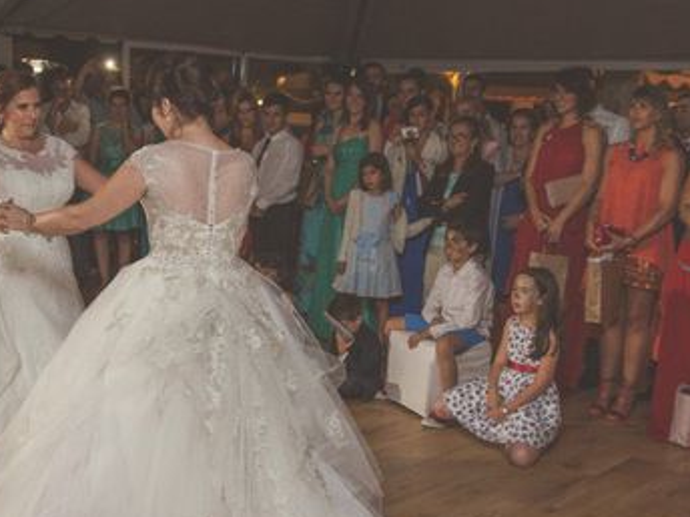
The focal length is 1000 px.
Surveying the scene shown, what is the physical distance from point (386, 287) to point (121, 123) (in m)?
3.01

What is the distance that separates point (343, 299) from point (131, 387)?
3113 millimetres

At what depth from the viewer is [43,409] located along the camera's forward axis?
2696 mm

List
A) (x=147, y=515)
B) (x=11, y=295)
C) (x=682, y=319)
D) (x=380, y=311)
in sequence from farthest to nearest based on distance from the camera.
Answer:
(x=380, y=311) > (x=682, y=319) > (x=11, y=295) > (x=147, y=515)

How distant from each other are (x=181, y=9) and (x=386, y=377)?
538 cm

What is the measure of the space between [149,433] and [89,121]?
5.66 m

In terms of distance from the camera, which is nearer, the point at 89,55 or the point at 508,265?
the point at 508,265

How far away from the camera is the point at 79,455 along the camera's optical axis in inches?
101

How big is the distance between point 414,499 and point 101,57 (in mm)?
6898

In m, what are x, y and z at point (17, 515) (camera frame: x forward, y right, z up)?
(2.57, -0.88, -0.69)

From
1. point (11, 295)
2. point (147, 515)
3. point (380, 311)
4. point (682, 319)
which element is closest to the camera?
point (147, 515)

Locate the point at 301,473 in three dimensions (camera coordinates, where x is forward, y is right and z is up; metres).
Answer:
(2.78, -0.12, -0.61)

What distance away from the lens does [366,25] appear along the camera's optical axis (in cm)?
1063

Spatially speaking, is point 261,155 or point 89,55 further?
point 89,55

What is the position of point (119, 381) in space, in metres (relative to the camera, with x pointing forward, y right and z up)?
(2.64, -0.61, -0.33)

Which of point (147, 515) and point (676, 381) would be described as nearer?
point (147, 515)

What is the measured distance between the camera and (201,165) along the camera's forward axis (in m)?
2.74

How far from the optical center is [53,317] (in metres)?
3.52

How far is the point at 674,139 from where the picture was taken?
525cm

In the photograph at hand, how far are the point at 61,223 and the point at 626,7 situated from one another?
7.45 meters

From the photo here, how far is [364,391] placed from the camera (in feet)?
17.5

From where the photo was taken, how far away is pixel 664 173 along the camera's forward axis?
16.7 ft

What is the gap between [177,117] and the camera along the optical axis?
2750 millimetres
